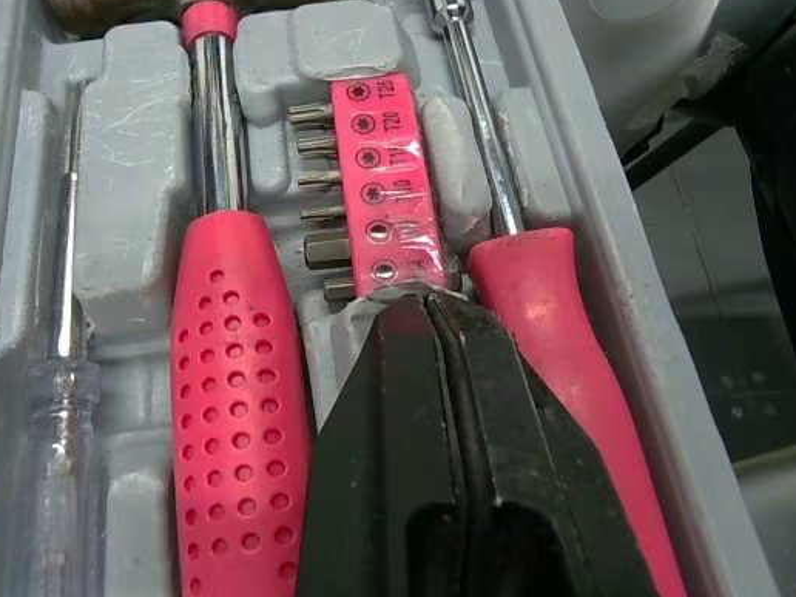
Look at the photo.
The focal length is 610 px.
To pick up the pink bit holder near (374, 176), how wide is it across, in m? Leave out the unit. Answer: 0.015
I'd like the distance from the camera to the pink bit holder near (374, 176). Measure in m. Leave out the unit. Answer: 0.106
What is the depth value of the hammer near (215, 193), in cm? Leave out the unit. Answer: 11.0
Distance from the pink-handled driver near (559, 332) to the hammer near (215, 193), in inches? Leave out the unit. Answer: 2.5
